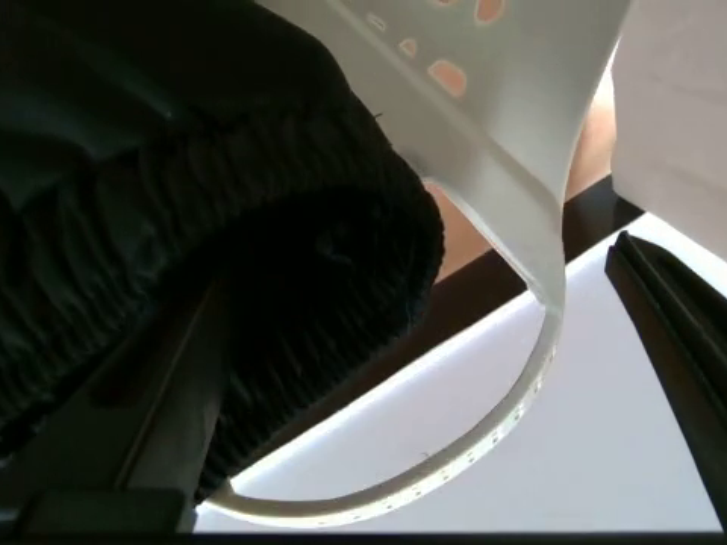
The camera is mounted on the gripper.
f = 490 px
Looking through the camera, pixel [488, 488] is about 520mm away.
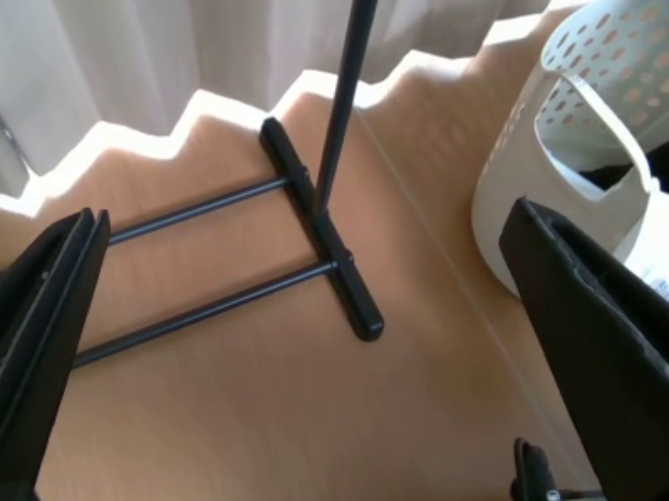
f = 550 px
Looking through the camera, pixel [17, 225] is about 825mm away.
